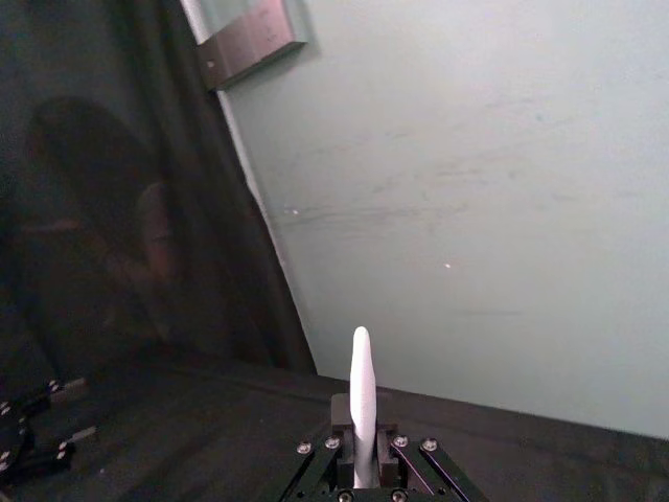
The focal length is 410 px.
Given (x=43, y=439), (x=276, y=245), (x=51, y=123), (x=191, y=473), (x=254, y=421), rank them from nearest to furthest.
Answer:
(x=191, y=473)
(x=254, y=421)
(x=43, y=439)
(x=51, y=123)
(x=276, y=245)

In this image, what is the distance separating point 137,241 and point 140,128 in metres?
0.233

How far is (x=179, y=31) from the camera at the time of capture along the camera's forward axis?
849mm

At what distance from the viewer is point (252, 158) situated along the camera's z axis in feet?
3.047

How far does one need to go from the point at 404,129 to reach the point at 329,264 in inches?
13.26

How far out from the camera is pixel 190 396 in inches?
23.49

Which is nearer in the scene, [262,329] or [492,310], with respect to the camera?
[492,310]

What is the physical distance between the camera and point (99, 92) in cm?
79.6

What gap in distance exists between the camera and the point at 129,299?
34.14 inches

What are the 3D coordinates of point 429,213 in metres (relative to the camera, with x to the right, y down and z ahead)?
(0.165, -0.066, 0.713)

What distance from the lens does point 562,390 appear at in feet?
2.244

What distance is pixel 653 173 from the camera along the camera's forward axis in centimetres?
51.2

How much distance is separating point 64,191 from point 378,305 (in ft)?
2.141

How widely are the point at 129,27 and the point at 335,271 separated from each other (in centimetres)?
64.2

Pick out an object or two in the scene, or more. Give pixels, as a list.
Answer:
- handle (361, 387)

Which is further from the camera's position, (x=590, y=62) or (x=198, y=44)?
(x=198, y=44)

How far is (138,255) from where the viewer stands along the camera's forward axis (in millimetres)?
867

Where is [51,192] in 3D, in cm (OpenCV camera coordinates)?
(-53.0, -11.1, 76.7)
